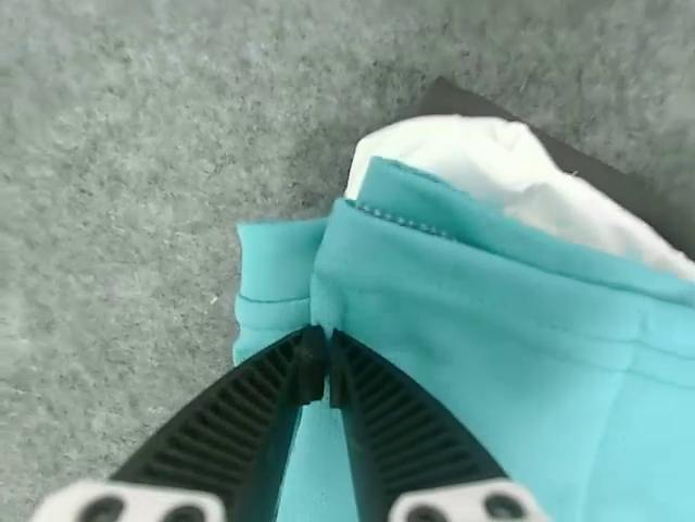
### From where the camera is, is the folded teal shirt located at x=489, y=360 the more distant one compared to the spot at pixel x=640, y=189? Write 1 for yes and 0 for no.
0

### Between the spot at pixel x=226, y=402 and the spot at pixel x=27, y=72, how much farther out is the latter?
52mm

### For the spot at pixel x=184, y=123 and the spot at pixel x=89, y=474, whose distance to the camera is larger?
the spot at pixel x=89, y=474

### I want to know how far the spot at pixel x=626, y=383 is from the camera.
139mm

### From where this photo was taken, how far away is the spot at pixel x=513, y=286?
132mm

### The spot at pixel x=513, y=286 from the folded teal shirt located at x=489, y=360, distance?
22mm

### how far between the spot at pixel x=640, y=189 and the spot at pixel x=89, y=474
228mm

